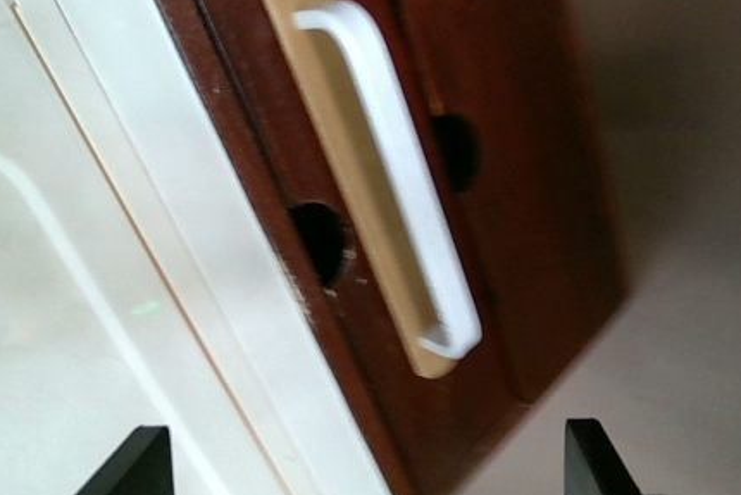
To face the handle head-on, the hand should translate 1.2 centimetres to the right and 4.1 centimetres up.
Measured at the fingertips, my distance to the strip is 13.1 centimetres.
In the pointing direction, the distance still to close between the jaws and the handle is 11.0 centimetres.
